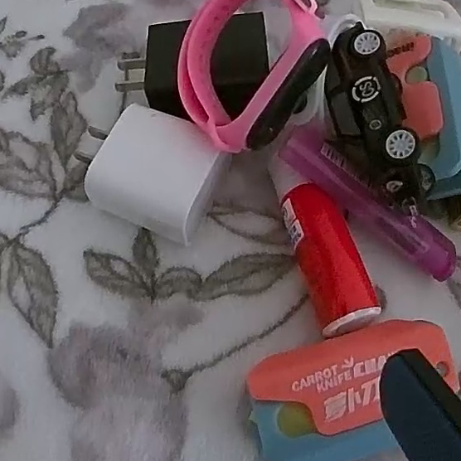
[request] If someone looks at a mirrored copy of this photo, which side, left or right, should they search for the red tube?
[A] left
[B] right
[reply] A
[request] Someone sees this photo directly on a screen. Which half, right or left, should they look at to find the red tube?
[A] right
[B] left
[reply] A
